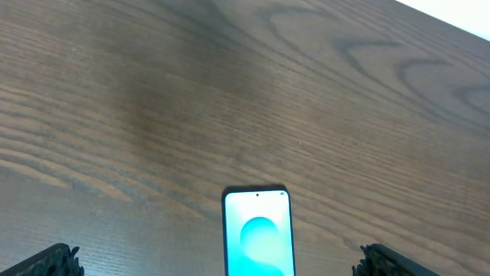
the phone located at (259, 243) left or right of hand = right
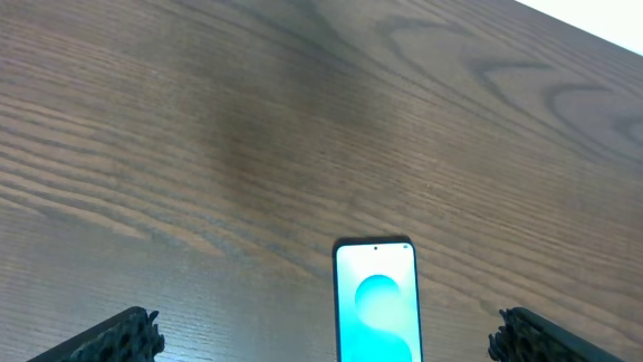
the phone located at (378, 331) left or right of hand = right
